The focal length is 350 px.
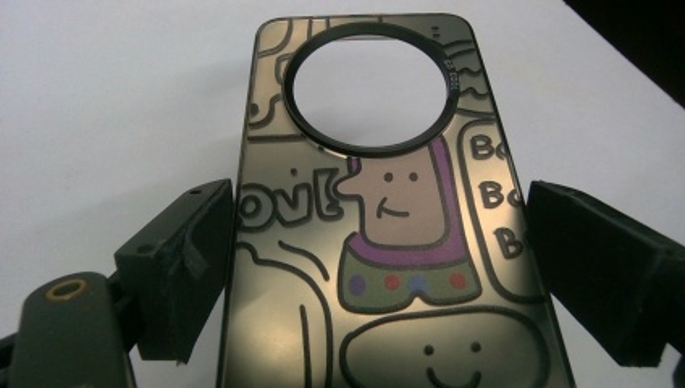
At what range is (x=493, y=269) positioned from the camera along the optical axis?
0.259ft

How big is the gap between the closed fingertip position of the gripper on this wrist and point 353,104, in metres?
0.096

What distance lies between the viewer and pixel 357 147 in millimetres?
93

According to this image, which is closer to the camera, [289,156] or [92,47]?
[289,156]

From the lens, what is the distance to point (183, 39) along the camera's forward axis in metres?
0.181

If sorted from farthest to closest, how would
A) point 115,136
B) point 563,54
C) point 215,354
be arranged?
point 563,54 → point 115,136 → point 215,354

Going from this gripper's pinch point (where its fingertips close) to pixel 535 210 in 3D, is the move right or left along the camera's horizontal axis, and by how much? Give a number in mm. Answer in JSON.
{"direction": "right", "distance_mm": 40}

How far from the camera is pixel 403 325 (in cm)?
7.4

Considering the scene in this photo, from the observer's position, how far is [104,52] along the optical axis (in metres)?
0.165

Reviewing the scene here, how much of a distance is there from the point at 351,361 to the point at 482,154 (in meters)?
0.060

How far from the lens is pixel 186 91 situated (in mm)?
168

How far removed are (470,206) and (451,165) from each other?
0.012 metres

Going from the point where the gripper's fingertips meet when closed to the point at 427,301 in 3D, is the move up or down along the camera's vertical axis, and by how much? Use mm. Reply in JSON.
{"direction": "down", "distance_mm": 21}

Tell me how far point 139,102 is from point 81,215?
57 mm

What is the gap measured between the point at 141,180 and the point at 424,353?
0.417ft

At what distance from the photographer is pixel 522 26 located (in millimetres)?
280

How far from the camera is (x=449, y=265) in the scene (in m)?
0.079

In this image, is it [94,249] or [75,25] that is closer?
[94,249]

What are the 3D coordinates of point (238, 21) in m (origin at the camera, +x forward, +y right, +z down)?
(0.198, -0.059, -0.098)

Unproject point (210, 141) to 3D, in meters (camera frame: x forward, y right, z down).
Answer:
(0.159, -0.060, -0.024)

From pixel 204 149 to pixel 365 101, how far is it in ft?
0.297

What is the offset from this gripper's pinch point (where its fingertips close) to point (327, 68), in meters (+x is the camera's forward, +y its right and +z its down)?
(0.088, -0.019, -0.074)

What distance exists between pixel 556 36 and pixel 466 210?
283 mm

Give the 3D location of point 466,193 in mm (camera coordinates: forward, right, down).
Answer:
(87, 31, 0)

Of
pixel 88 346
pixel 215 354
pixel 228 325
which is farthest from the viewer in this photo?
pixel 215 354

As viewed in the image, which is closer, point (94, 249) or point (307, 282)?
point (307, 282)

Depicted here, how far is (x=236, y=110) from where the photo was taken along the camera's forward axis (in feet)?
0.558
